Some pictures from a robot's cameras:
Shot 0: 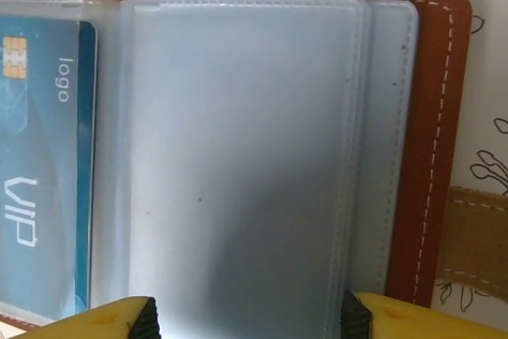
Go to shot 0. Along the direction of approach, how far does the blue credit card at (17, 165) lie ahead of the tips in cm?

It's 3.7 cm.

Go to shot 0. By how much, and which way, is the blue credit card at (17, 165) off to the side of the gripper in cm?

Roughly 6.6 cm left.

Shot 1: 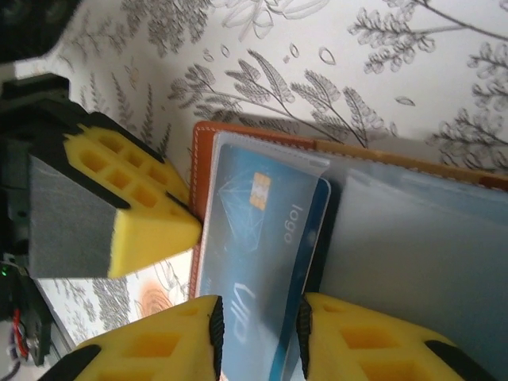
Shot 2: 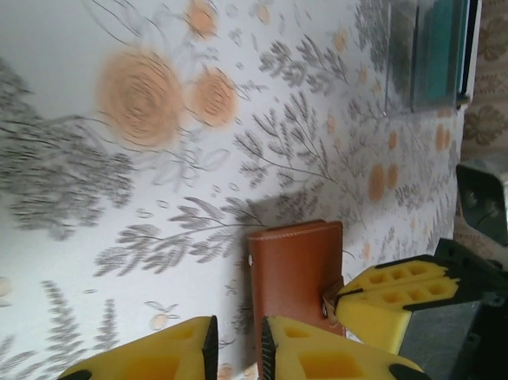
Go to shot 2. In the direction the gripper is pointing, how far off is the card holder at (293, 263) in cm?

Approximately 9.3 cm.

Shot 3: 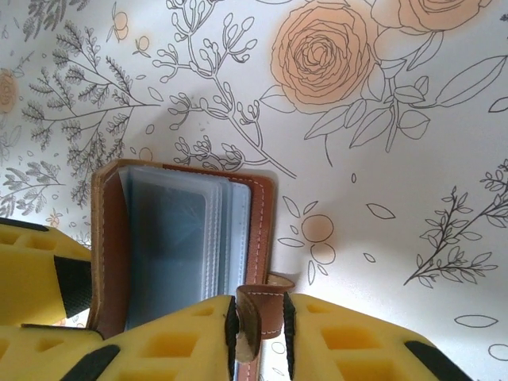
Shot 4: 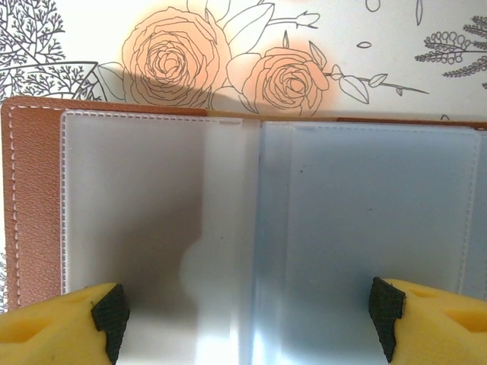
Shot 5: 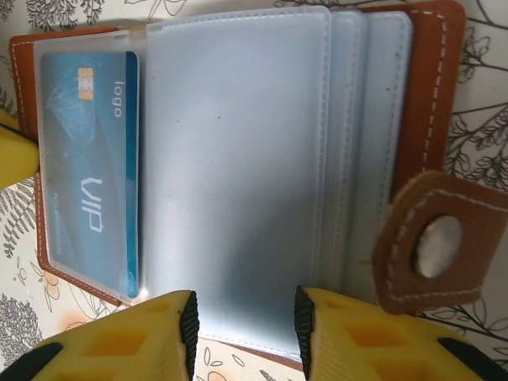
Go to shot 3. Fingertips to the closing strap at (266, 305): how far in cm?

Estimated at 1.8 cm.

